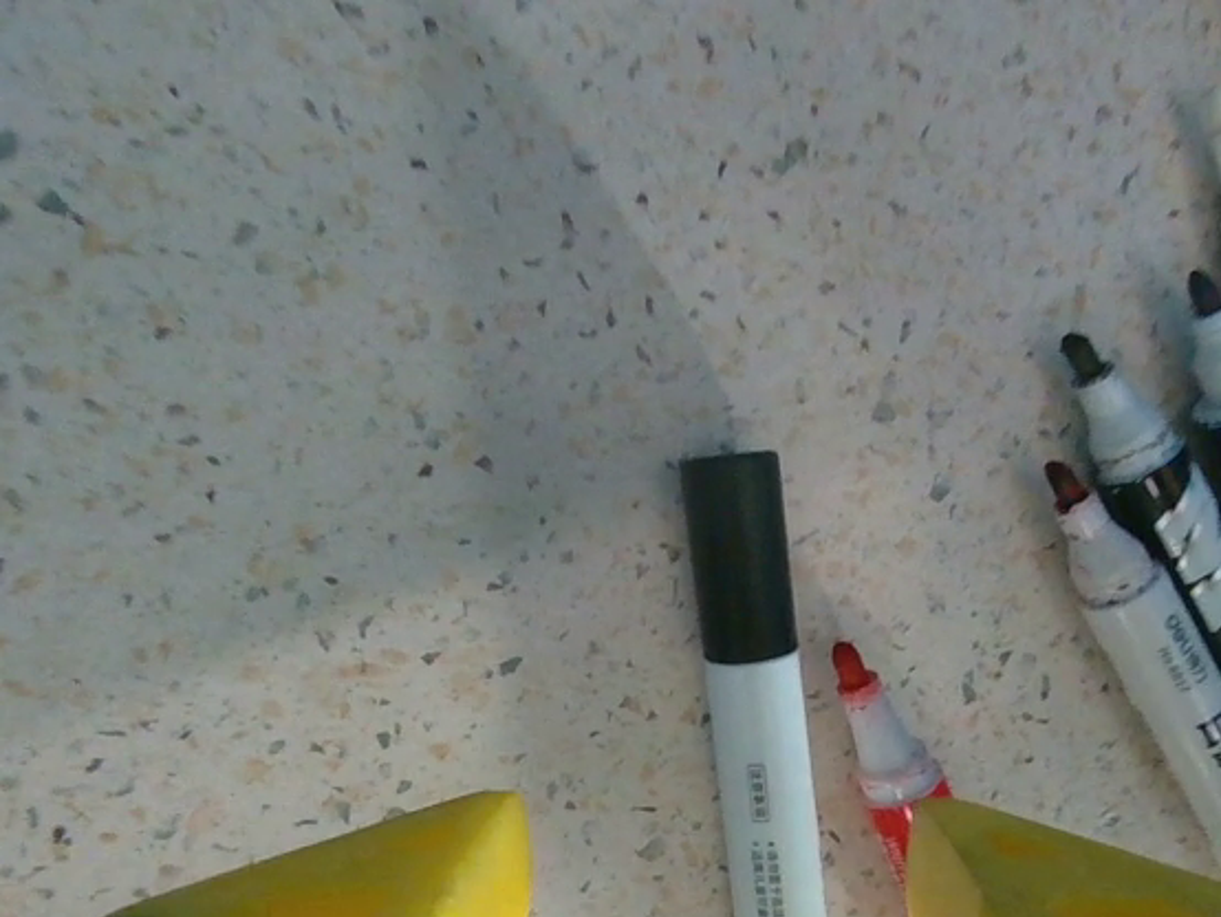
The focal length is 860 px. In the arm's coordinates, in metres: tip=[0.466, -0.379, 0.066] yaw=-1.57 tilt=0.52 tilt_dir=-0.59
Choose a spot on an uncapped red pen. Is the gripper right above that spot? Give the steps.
Uncapped red pen: pixel (882, 739)
Going straight down, the gripper lands at: (630, 727)
Error right in the image ≈ 0.044 m
Error up in the image ≈ -0.005 m
Image right, in the arm's axes = (cos(yaw), sin(yaw)) = (cos(-1.57), sin(-1.57)) = (0.001, -1.000)
Image up, in the arm's axes = (-sin(yaw), cos(yaw)) = (1.000, 0.001)
Move = error right * image right + error up * image up = 0.044 * (0.001, -1.000) + (-0.005) * (1.000, 0.001) = (-0.005, -0.044) m
New position = tip + move = (0.466, -0.379) + (-0.005, -0.044) = (0.461, -0.423) m
Distance to move = sqrt((-0.005)^2 + (-0.044)^2) = 0.044 m
Lined up (within 0.02 m)? 0.044 >= 0.02, so no
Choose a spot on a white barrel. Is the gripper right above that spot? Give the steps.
White barrel: pixel (772, 860)
Going straight down, the gripper lands at: (630, 727)
Error right in the image ≈ 0.019 m
Error up in the image ≈ -0.019 m
Image right, in the arm's axes = (cos(yaw), sin(yaw)) = (cos(-1.57), sin(-1.57)) = (0.001, -1.000)
Image up, in the arm's axes = (-sin(yaw), cos(yaw)) = (1.000, 0.001)
Move = error right * image right + error up * image up = 0.019 * (0.001, -1.000) + (-0.019) * (1.000, 0.001) = (-0.019, -0.019) m
New position = tip + move = (0.466, -0.379) + (-0.019, -0.019) = (0.447, -0.398) m
Distance to move = sqrt((-0.019)^2 + (-0.019)^2) = 0.027 m
Lined up (within 0.02 m)? 0.027 >= 0.02, so no
